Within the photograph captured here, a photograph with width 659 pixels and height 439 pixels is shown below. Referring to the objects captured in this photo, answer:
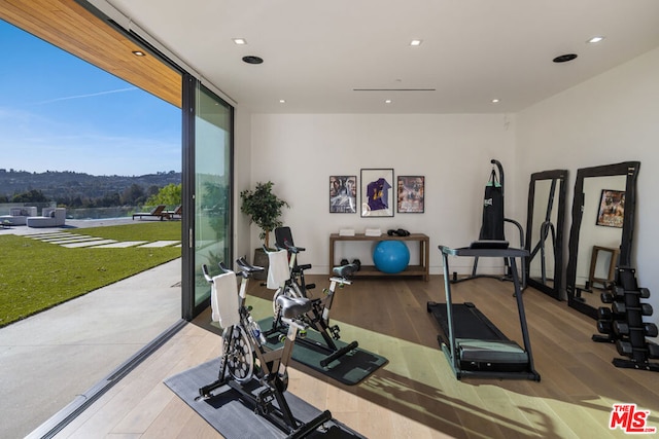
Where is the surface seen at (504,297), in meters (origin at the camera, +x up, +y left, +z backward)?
(-1.16, -2.59, -4.85)

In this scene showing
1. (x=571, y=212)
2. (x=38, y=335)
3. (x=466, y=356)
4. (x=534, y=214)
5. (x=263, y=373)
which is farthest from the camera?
(x=534, y=214)

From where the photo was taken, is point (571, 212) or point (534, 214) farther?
point (534, 214)

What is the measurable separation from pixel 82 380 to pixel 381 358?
246cm

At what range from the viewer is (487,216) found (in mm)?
5555

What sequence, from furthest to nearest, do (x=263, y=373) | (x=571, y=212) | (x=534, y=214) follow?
(x=534, y=214) > (x=571, y=212) > (x=263, y=373)

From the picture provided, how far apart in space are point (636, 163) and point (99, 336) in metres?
6.04

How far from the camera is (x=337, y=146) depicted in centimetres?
612

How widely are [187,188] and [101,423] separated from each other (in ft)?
7.68

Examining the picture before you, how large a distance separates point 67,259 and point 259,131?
17.2ft

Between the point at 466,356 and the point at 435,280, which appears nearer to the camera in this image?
the point at 466,356

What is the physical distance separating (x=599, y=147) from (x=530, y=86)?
1200 mm

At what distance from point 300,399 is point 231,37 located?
3.18 metres

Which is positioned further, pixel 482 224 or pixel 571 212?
pixel 482 224

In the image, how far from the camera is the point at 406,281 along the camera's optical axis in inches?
227

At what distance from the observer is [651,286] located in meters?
3.35

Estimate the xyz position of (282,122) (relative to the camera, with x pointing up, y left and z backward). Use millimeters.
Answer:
(1809, 876, -6117)

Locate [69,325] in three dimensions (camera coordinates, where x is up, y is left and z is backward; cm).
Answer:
(-122, 299, -377)

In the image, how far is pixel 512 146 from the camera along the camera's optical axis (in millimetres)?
6074

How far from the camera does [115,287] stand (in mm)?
5465

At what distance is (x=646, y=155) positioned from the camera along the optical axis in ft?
11.4

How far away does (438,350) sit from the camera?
10.3 ft

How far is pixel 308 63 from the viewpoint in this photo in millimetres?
3691
